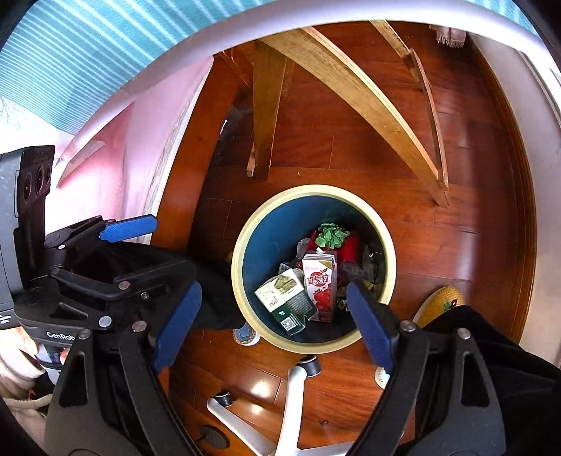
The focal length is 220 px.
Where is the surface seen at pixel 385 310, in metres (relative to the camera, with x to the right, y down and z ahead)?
(0.049, 0.040, 0.080)

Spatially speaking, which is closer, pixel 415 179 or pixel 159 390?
pixel 159 390

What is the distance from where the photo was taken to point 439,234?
0.43 metres

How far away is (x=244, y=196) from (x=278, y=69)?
492mm

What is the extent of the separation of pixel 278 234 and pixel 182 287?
324 mm

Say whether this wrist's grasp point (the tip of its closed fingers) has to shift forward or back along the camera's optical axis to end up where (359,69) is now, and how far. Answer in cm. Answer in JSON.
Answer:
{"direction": "forward", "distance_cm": 4.2}

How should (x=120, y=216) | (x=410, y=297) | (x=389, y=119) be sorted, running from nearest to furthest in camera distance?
(x=389, y=119)
(x=120, y=216)
(x=410, y=297)

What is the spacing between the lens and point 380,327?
71mm

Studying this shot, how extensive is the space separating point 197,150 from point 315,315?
46.7 centimetres

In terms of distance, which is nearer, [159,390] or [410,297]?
[159,390]

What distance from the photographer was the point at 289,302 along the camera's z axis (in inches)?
13.74

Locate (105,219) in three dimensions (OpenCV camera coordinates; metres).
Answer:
(-0.303, -0.004, 0.302)

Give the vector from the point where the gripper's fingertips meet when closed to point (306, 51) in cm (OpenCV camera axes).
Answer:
(3.0, -20.1, 3.1)

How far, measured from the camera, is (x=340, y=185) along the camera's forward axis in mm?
565

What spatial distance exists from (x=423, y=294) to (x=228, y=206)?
637 mm

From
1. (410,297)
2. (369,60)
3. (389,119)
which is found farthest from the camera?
(369,60)

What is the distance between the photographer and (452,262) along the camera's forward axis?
395 mm

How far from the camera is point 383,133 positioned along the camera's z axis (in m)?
0.25

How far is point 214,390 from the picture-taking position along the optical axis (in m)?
0.57

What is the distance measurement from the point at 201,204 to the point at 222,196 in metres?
0.10

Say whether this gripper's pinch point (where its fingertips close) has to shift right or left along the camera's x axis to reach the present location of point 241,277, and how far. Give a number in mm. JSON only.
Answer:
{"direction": "left", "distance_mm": 51}

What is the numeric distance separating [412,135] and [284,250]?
13.07 inches

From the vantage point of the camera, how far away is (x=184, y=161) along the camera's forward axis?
0.47 metres

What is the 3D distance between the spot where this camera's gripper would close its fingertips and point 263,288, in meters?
0.23

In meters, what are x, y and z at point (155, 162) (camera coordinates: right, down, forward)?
(-0.245, -0.121, 0.390)

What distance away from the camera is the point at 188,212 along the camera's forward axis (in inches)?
20.26

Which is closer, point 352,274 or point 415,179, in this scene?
point 352,274
